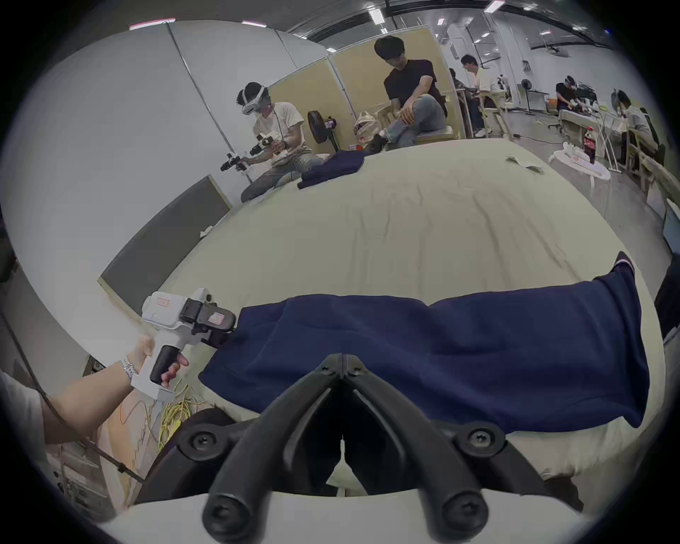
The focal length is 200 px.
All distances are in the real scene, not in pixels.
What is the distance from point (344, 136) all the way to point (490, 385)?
7.067 ft

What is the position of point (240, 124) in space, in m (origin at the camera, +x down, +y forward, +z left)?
(-1.563, 1.583, 1.056)

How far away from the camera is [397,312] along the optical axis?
0.252 meters

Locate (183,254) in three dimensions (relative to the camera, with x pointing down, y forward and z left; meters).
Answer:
(-0.130, 1.160, 1.118)

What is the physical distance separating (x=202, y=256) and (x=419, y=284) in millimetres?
1052

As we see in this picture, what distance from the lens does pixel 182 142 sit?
109.7 centimetres

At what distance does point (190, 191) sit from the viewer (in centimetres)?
119.5

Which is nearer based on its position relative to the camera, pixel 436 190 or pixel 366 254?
pixel 366 254

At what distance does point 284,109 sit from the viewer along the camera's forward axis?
3.756 ft

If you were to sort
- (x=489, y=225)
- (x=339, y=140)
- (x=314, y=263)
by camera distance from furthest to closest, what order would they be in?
(x=339, y=140), (x=314, y=263), (x=489, y=225)

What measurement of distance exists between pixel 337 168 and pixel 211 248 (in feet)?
2.512

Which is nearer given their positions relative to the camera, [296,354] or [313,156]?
[296,354]

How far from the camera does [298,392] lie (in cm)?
7.4

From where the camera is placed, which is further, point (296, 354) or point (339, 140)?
point (339, 140)

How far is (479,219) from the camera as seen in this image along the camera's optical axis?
1.048ft

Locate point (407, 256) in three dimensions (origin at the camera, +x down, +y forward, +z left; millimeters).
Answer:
(-27, 330, -114)

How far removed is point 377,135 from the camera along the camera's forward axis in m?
1.119

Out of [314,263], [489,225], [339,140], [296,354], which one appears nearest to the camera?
[296,354]

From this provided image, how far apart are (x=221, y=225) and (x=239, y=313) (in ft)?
3.659

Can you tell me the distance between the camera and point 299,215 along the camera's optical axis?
26.40 inches

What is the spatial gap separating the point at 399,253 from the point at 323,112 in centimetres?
200.6

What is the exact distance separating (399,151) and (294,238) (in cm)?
70.8

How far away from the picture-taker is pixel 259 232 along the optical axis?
0.724 meters
